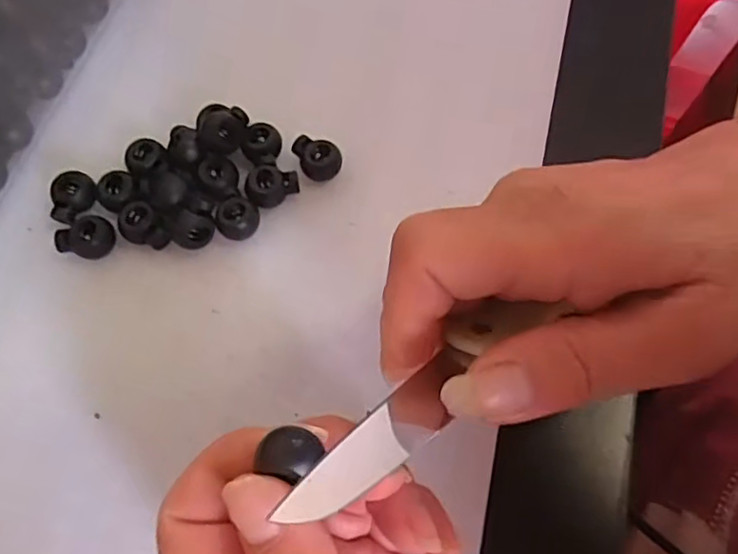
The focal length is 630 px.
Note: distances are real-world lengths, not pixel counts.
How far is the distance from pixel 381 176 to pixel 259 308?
84mm

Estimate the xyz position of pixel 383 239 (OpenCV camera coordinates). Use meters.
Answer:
(0.006, -0.017, 0.282)

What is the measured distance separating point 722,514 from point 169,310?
29.8cm

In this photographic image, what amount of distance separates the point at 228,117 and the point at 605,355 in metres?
0.194

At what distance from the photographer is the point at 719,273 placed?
0.165m

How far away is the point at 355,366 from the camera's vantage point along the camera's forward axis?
0.255m

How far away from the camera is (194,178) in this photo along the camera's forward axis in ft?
0.926

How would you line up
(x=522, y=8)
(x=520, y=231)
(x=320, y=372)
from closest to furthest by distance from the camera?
1. (x=520, y=231)
2. (x=320, y=372)
3. (x=522, y=8)

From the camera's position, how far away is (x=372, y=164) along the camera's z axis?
0.967 ft

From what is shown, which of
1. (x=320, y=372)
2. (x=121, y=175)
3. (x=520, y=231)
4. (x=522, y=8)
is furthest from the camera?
(x=522, y=8)

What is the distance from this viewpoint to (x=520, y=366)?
166mm

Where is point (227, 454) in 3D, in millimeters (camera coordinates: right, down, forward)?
(-39, 49, 175)

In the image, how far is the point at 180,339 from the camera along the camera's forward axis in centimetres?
26.5

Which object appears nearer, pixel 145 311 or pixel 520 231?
pixel 520 231

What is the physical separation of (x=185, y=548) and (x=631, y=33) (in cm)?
58.6

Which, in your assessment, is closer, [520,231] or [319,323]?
[520,231]

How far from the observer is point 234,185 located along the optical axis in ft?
0.929

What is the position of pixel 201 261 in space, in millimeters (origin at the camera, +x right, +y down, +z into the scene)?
(-74, -7, 274)

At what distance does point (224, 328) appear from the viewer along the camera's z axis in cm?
26.6

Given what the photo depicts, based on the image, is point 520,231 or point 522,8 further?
point 522,8

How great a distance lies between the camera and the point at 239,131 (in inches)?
11.18

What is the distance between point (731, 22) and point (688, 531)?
1.836 m

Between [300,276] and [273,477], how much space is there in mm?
125
